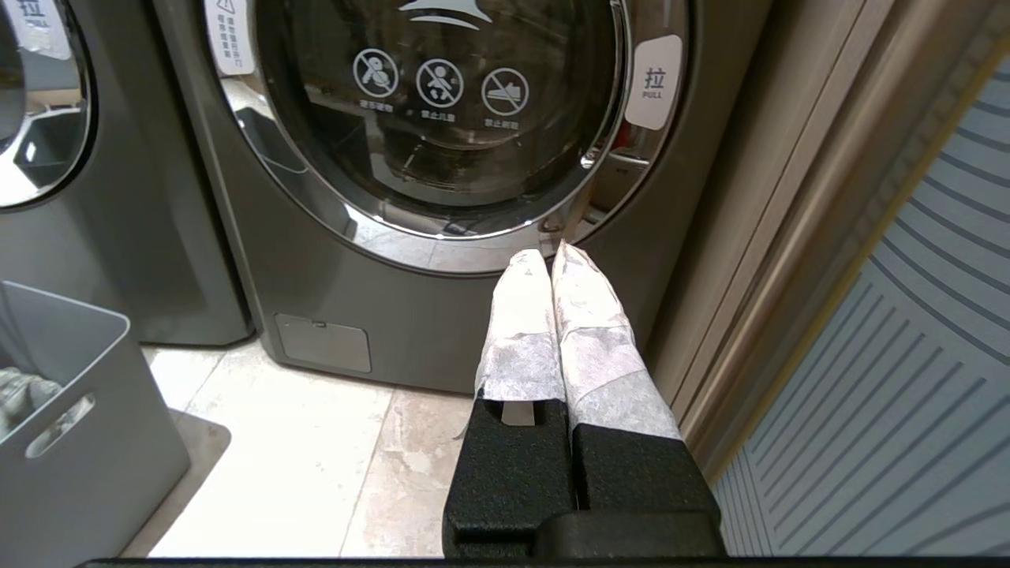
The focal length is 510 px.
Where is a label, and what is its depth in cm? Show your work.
Location: (657, 52)
Opposite edges: (633, 77), (677, 84)
Apparent span = sqrt((677 - 633)^2 + (84 - 77)^2) = 45 px
True span ≈ 5.2 cm
Distance from the camera = focal length * true span / apparent span = 510 * 5.2 / 45 = 58.9 cm
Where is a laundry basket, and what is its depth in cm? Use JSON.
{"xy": [82, 491], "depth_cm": 58.4}
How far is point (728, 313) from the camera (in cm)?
74.2
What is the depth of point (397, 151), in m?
0.648
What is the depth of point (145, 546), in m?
0.686
